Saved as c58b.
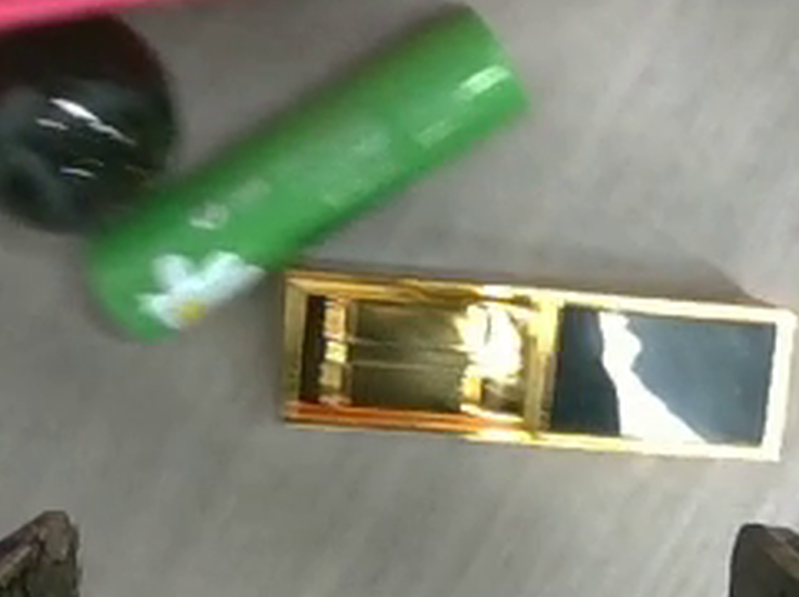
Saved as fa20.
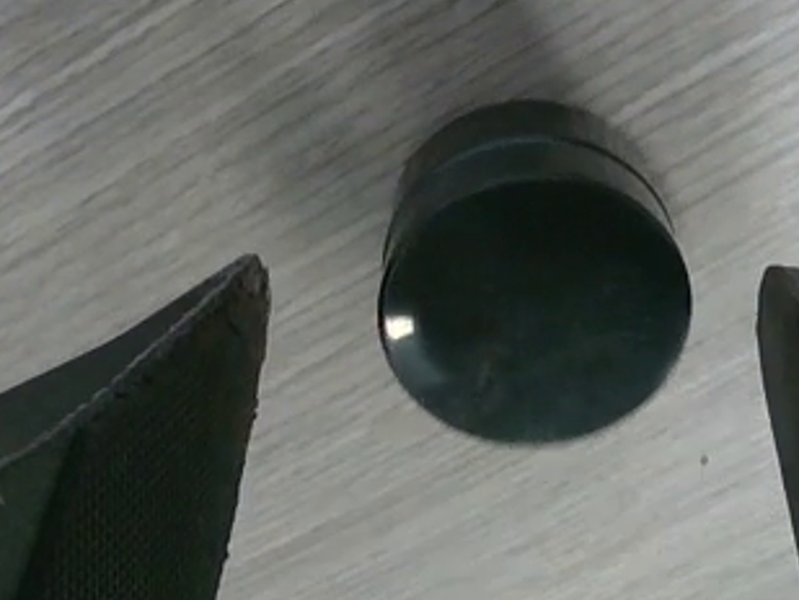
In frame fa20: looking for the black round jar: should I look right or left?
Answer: right
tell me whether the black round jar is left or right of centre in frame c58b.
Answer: left
